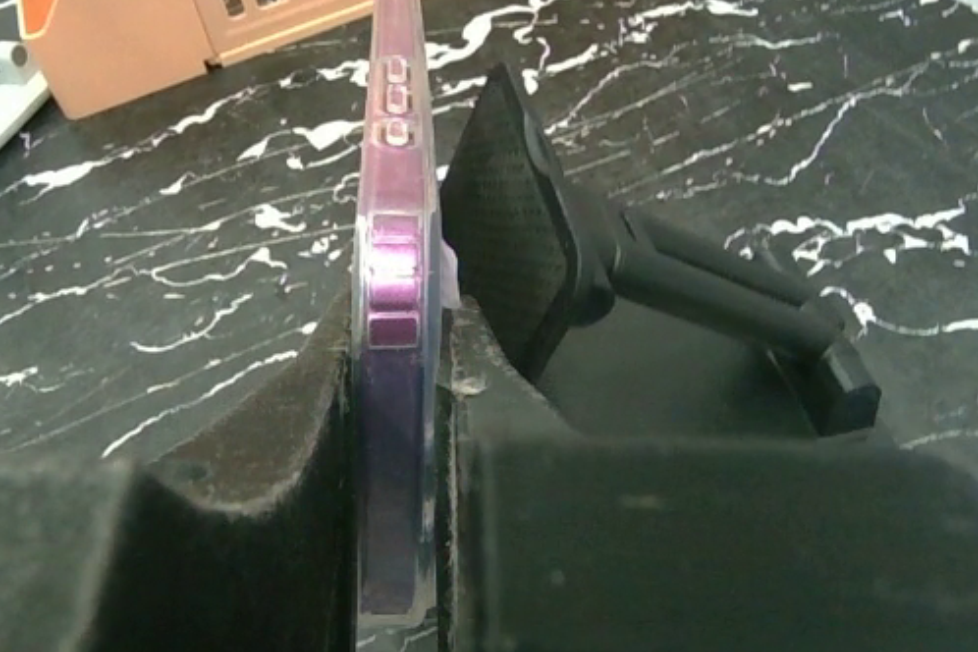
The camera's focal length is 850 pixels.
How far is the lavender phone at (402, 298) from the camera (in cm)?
10.1
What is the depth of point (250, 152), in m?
0.335
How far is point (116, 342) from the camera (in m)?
0.272
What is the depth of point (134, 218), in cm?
31.5
